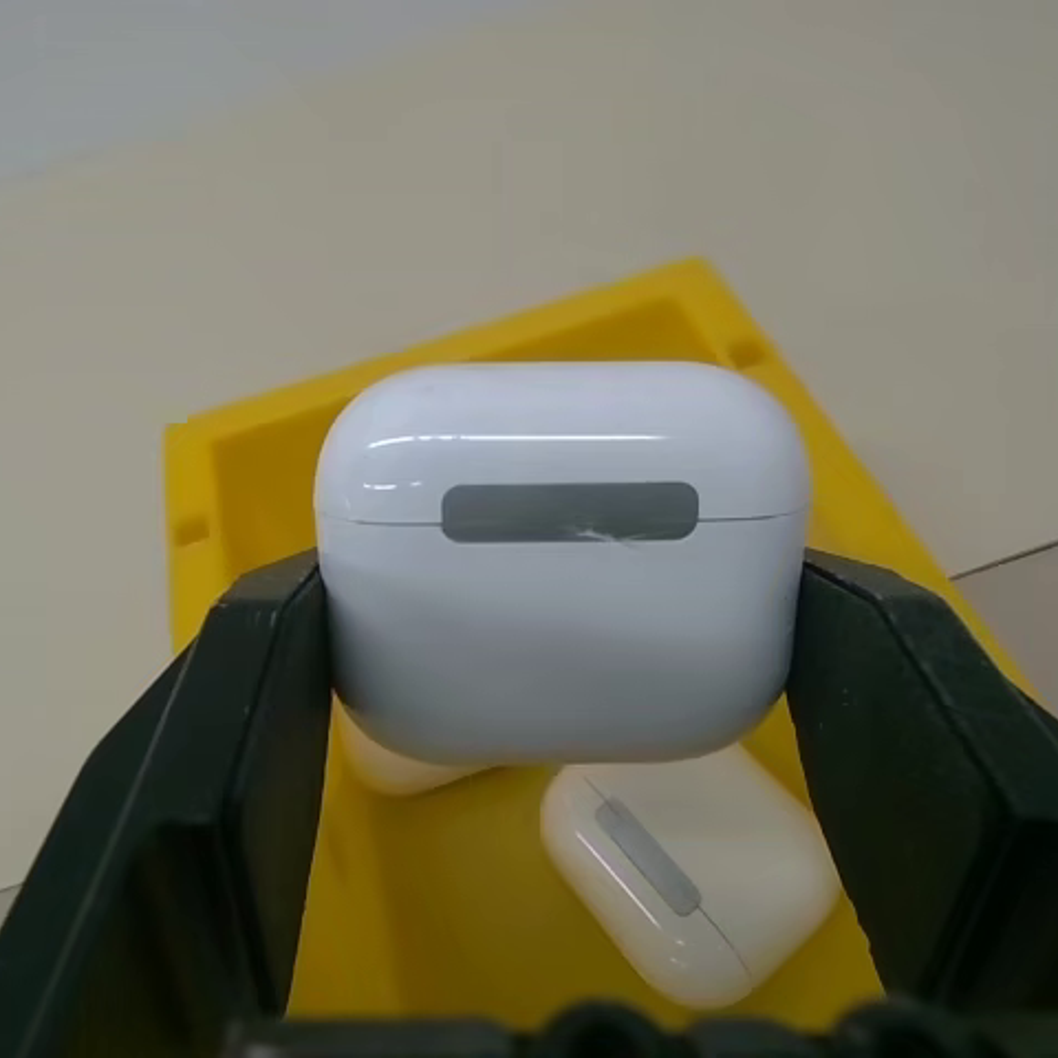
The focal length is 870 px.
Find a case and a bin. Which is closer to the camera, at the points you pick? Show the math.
Case: pixel (558, 552), depth ≈ 8.2 cm
Bin: pixel (239, 466), depth ≈ 18.4 cm
Depths: 8.2 < 18.4
Closer to the camera: case
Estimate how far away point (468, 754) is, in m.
0.090
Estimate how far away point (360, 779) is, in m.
0.189
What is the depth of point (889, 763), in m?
0.070
